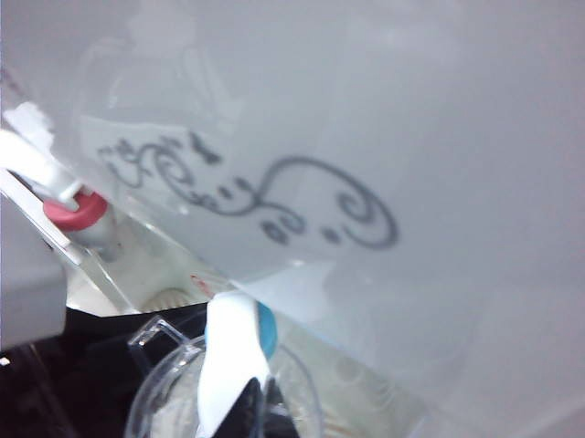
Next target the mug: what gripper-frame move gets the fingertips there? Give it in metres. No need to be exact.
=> 0.05 metres left / 0.09 metres down / 0.06 metres forward.
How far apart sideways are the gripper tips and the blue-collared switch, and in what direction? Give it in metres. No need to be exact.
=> 0.01 metres left.
